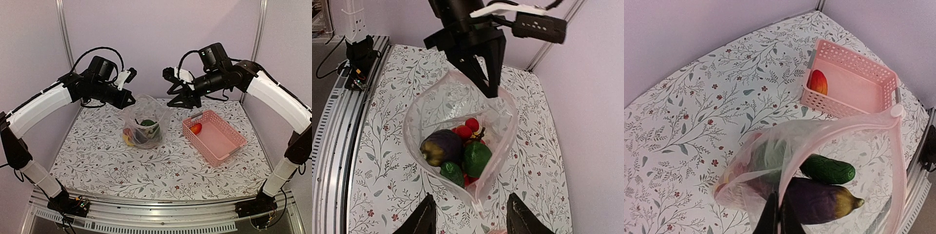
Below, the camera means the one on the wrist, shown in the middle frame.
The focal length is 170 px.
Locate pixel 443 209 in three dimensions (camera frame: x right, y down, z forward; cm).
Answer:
(-6.4, 23.7, 37.3)

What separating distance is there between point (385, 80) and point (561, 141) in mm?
711

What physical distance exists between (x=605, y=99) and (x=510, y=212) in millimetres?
560

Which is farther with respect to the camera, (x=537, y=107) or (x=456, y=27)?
(x=537, y=107)

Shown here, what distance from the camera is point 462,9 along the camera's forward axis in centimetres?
15.5

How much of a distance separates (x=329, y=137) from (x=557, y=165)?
768 millimetres

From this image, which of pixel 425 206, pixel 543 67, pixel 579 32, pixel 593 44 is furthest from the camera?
pixel 543 67

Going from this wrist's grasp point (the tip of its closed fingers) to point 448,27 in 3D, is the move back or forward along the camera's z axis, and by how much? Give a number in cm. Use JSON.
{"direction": "forward", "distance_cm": 5.7}

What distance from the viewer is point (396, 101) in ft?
1.600

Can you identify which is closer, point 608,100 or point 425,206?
point 425,206

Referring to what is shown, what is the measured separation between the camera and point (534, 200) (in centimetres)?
45.4

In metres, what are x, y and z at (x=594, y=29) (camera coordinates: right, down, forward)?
(0.479, -0.328, 0.447)

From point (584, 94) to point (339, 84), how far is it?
87.4 cm

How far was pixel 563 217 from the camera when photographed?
0.445m

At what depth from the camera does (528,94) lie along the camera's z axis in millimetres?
700

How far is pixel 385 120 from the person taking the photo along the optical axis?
44.5 centimetres

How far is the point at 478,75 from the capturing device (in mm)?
206

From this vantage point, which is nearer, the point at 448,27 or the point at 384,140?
the point at 448,27

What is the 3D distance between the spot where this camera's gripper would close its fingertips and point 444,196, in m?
0.342

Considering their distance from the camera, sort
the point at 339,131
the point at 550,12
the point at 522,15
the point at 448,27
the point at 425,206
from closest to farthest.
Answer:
1. the point at 425,206
2. the point at 522,15
3. the point at 448,27
4. the point at 339,131
5. the point at 550,12

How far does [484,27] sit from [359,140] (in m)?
0.428

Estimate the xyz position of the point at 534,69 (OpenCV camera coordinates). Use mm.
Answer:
(353, -254, 827)

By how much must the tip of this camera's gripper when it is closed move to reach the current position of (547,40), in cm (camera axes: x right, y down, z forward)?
(7.2, -12.3, 3.9)

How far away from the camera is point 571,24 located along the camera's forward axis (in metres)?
0.558

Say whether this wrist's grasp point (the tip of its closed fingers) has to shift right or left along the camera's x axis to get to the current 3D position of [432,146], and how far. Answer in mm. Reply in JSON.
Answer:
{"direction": "left", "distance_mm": 56}

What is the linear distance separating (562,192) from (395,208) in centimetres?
54.8

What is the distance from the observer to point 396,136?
433 mm
